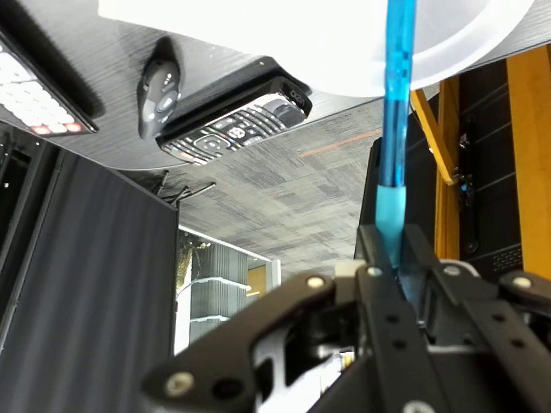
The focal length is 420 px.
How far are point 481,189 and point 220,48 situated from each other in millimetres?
879

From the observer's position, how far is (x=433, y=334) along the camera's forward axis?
0.405 feet

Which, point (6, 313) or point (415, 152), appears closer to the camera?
point (415, 152)

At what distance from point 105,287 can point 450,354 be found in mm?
2229

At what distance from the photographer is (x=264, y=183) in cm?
256.2

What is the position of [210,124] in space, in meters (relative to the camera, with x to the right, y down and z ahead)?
(-0.054, -0.069, 0.361)

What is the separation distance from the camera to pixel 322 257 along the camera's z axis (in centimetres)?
404.1

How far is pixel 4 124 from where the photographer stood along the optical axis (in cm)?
189.6

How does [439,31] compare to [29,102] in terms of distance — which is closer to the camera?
[439,31]

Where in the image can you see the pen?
(396, 120)

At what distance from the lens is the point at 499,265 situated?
855mm

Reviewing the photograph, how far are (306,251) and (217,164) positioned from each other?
178.2 centimetres

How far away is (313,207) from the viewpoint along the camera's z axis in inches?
114.80

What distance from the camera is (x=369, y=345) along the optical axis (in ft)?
0.288

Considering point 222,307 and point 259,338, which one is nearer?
point 259,338

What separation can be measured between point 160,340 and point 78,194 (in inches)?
37.29

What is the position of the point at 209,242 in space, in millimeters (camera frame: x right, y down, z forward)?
(-548, 308, 3616)

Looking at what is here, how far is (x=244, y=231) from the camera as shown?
3.323 m
